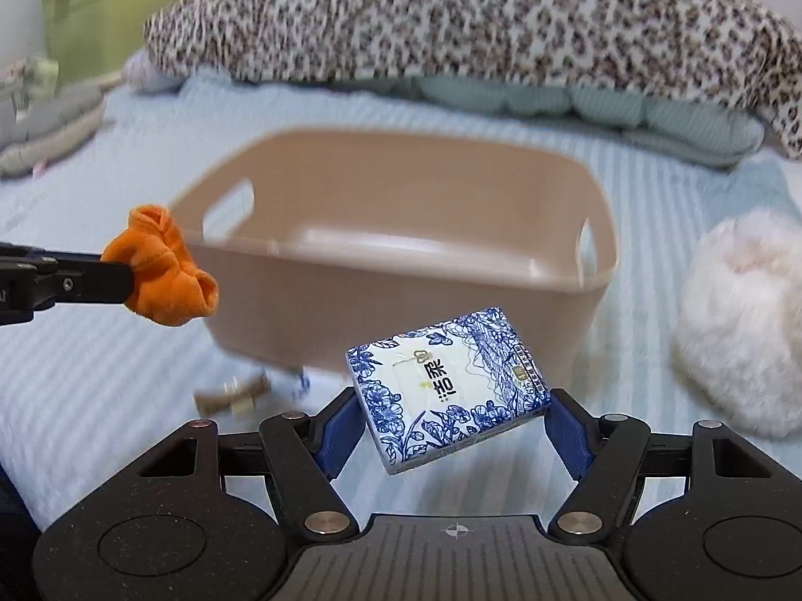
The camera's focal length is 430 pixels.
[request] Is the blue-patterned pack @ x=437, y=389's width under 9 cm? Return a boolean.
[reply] true
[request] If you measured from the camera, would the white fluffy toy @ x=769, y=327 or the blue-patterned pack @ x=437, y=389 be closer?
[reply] the blue-patterned pack
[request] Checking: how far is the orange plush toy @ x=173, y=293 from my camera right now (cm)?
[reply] 15.7 cm
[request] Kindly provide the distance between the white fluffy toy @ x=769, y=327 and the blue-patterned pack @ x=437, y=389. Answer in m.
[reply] 0.258 m
